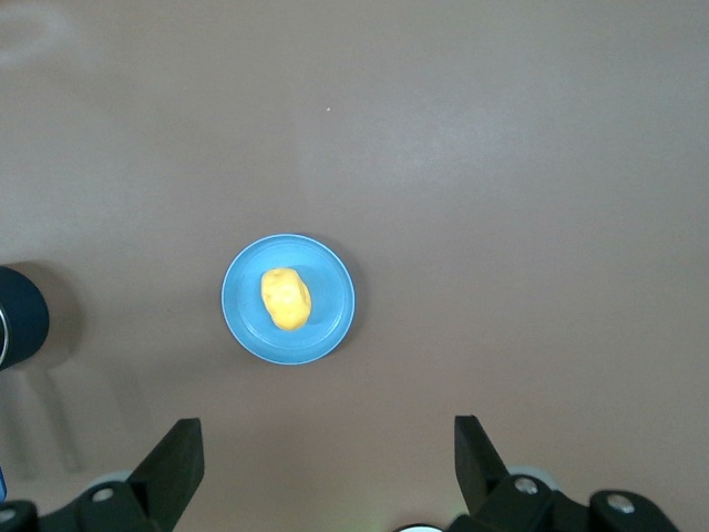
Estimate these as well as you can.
[request] Please tell me the depth of the potato near (286, 300) as seen from the camera. Round it. Write numbers in words.
[reply] Fifty-nine centimetres.
[request] Tell me the distance from the viewpoint to the spot at pixel (133, 482). Round it. Write numbers in words.
[reply] Eleven centimetres.
[request] depth of the spot at pixel (655, 38)
Round it. Write numbers in words.
[reply] Fifty-eight centimetres.
[request] Depth reading at the plate near (332, 321)? Round it. Write numbers in words.
[reply] Sixty-four centimetres.
[request] So how far away from us is the spot at pixel (125, 126) in this picture? Round it. Write numbers in words.
[reply] Sixty-two centimetres.
[request] How far away does the spot at pixel (11, 270) sit from the point where this was shot? Round it. Write numbers in words.
[reply] Sixty-four centimetres.
[request] distance from camera to the spot at pixel (226, 399)? Round it. Write numbers in words.
[reply] Sixty-eight centimetres.
[request] What's the camera's distance to the spot at pixel (419, 356)? Round it. Write numbers in words.
[reply] Sixty-six centimetres.
